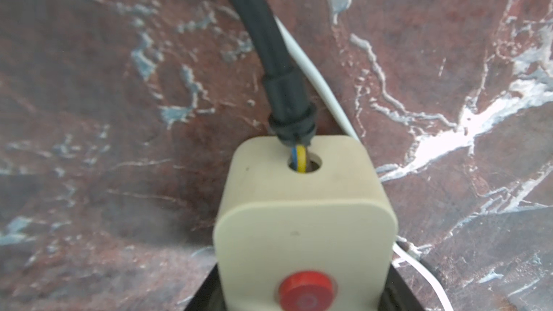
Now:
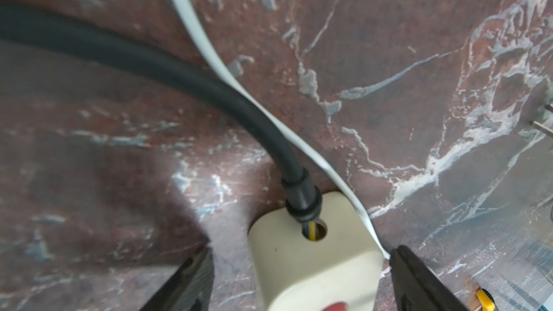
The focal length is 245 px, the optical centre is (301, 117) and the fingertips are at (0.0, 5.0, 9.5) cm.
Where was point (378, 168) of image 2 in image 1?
[397, 108]
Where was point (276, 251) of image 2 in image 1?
[247, 170]
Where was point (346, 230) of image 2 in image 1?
[347, 172]
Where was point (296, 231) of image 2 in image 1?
[281, 159]
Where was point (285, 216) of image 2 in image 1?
[274, 142]
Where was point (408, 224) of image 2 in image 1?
[431, 199]
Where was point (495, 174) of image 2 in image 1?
[547, 155]
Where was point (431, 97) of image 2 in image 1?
[471, 17]
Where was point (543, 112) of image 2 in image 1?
out of view
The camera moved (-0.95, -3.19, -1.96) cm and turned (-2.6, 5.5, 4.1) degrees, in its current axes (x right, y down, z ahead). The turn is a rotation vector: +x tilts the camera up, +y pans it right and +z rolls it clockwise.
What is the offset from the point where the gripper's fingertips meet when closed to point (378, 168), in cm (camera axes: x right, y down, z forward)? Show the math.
Same point in image 1: (397, 108)
Lens distortion: small
With the camera's turn undone = (397, 108) rotated by (2.6, -5.5, -4.1) degrees = (370, 91)
Disparity in y = 91 - 168 = -77 px
Pixels from centre = 91 - 117 = -26 px
Depth = (focal length × move down - pixels from centre × move ahead) / disparity = (245 × (-3.19) - (-26) × (-1.96)) / (-77) = (-781.55 - 50.96) / (-77) = -832.51 / (-77) = 10.8 cm
Right of the camera = (x - centre x) × depth / focal length = (378 - 301) × 10.8 / 245 = 3.4 cm
Down from the camera = (y - centre y) × depth / focal length = (168 - 117) × 10.8 / 245 = 2.2 cm
Offset = (right, down, depth) - fingertips = (3.4, 2.2, 10.8) - (0.0, 5.0, 9.5) = (3.4, -2.8, 1.3) cm
Would closing now pinch that exact spot? no
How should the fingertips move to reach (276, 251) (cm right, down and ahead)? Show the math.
Same point in image 1: (247, 170)
Lens distortion: small
With the camera's turn undone = (247, 170) rotated by (2.6, -5.5, -4.1) degrees = (226, 164)
Disparity in y = 164 - 251 = -87 px
Pixels from centre = 164 - 117 = 47 px
Depth = (focal length × move down - pixels from centre × move ahead) / disparity = (245 × (-3.19) - 47 × (-1.96)) / (-87) = (-781.55 - (-92.12)) / (-87) = -689.43 / (-87) = 7.9 cm
Right of the camera ≈ -0.8 cm
Down from the camera ≈ 4.1 cm
Offset = (right, down, depth) - fingertips = (-0.8, 4.1, 7.9) - (0.0, 5.0, 9.5) = (-0.8, -0.9, -1.6) cm
Would closing now pinch that exact spot? maybe
